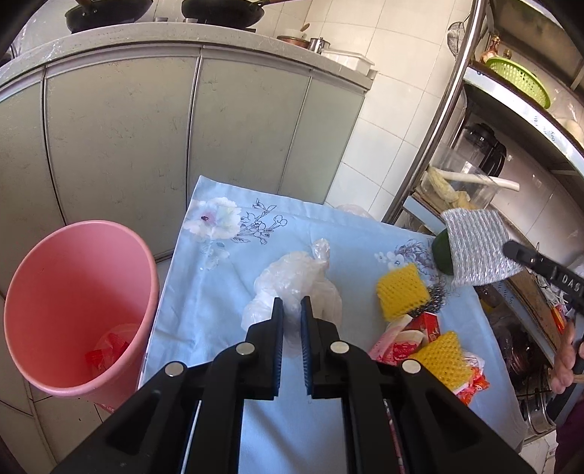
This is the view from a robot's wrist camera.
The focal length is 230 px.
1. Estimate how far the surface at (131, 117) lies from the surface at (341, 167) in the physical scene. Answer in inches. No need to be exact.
39
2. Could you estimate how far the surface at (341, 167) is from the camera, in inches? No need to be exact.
45
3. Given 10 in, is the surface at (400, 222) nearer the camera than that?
no
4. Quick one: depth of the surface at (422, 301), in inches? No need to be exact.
9
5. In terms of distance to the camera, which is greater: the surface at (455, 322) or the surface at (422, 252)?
surface at (422, 252)
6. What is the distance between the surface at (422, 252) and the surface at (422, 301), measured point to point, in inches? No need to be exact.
8
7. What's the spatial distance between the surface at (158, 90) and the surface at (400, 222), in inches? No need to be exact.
31
